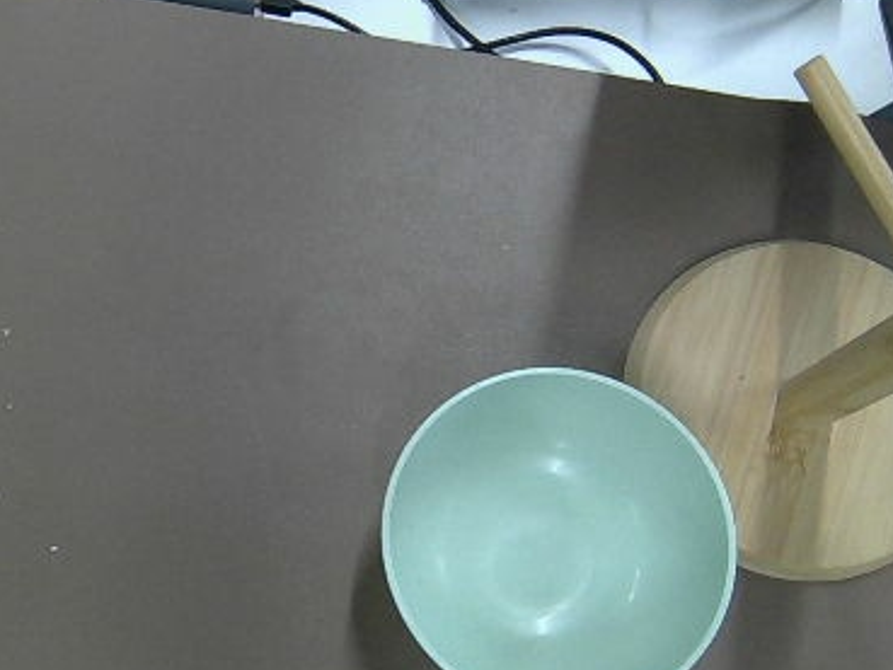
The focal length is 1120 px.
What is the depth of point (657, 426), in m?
0.439
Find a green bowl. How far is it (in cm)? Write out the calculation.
Position in the image: (557, 518)
Opposite edges: (383, 543), (734, 543)
Size in pixels = 734 - 383 = 351 px
Physical size ~ 13.3 cm
Depth = focal length * physical size / size in pixels = 1120 * 13.3 / 351 = 42.4 cm
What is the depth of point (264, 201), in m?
0.519
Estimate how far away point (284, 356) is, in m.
0.502
